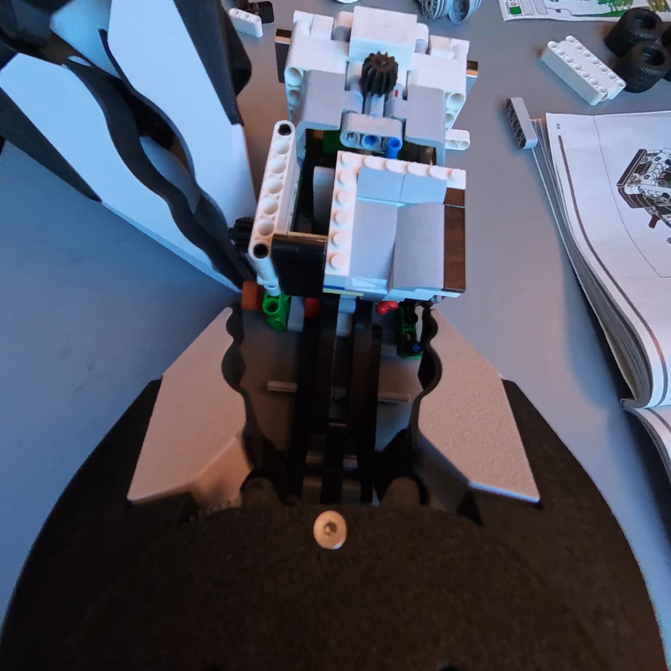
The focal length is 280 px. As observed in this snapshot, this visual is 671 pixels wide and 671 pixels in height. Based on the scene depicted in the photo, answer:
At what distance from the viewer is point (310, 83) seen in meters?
0.104

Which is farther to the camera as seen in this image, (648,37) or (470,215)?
(648,37)

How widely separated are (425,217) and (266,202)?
5.6 cm

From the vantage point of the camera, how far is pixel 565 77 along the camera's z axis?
0.201 metres

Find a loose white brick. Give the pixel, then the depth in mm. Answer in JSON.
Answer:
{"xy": [581, 71], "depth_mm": 196}

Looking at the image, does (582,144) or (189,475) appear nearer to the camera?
(189,475)

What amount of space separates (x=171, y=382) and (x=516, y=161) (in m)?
0.234

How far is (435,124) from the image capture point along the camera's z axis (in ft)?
0.344

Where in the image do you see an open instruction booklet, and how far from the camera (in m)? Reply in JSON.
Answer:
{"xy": [610, 225], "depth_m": 0.171}

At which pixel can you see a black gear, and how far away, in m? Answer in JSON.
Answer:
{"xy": [379, 69], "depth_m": 0.097}

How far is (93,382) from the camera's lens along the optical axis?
14.0cm

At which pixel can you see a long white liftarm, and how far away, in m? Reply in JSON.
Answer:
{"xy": [272, 192], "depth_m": 0.100}

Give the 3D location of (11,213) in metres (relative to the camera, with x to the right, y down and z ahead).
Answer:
(-0.184, -0.069, 0.159)

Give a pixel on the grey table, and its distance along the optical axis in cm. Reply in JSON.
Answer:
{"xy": [91, 345], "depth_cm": 14.5}

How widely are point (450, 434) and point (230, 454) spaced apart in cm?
5.4

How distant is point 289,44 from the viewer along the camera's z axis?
111 mm

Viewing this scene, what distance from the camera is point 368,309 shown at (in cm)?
13.2

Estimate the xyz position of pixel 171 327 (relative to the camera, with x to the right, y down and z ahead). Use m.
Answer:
(-0.087, -0.004, 0.149)

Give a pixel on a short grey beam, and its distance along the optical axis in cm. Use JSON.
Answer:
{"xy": [521, 123], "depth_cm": 18.3}

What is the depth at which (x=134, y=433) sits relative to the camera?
71 mm

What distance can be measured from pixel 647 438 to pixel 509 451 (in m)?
0.146

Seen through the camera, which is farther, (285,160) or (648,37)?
(648,37)

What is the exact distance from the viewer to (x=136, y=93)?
9.5cm
